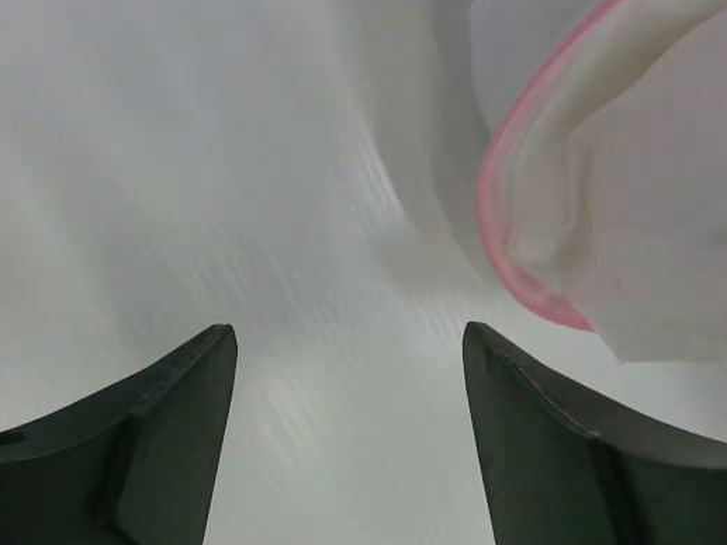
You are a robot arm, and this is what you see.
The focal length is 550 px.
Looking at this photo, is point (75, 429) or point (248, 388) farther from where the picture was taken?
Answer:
Of point (75, 429) and point (248, 388), the more distant from the viewpoint is point (248, 388).
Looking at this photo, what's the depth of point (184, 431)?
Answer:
By my estimate, point (184, 431) is 0.10m from the camera.
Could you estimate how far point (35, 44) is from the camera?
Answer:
Point (35, 44) is at a depth of 0.20m.
